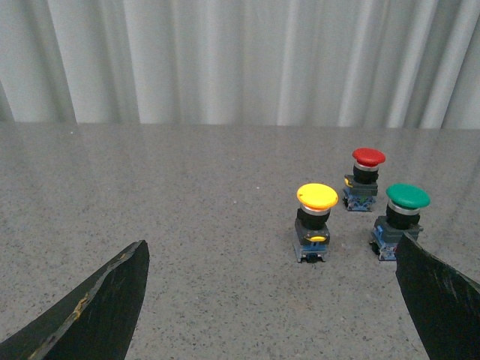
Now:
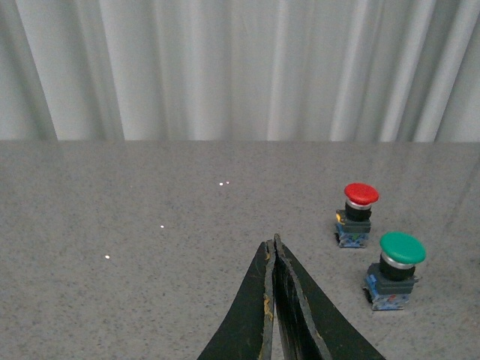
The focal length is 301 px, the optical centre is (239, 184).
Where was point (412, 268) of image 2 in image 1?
[417, 215]
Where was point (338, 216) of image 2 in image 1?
[346, 180]
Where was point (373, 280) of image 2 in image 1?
[380, 231]
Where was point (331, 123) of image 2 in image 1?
[340, 109]
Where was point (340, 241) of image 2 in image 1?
[348, 205]
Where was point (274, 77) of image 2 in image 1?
[284, 62]
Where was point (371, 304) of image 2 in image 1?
[378, 255]
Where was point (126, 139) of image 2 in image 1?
[141, 122]
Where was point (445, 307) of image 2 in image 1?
[448, 260]
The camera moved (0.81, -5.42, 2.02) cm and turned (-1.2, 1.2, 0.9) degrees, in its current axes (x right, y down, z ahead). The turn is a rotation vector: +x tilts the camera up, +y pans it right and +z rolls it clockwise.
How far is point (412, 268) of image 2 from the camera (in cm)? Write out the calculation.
In image 1: (417, 215)
Lens distortion: small
With the camera's turn undone = (417, 215) rotated by (1.2, -1.2, -0.9) degrees = (409, 206)
Disparity in y = 206 - 268 = -62 px
Pixels from centre = 206 - 184 = 22 px
Depth = (focal length · move down - pixels from centre · move ahead) / disparity = (301 · (-5.42) - 22 · 2.02) / (-62) = (-1631.42 - 44.44) / (-62) = -1675.86 / (-62) = 27.0 cm
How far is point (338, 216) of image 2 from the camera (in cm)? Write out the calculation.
In image 1: (346, 180)
Lens distortion: small
With the camera's turn undone = (346, 180) rotated by (1.2, -1.2, -0.9) degrees = (339, 172)
Disparity in y = 172 - 216 = -44 px
Pixels from centre = 172 - 184 = -12 px
Depth = (focal length · move down - pixels from centre · move ahead) / disparity = (301 · (-5.42) - (-12) · 2.02) / (-44) = (-1631.42 - (-24.24)) / (-44) = -1607.18 / (-44) = 36.5 cm
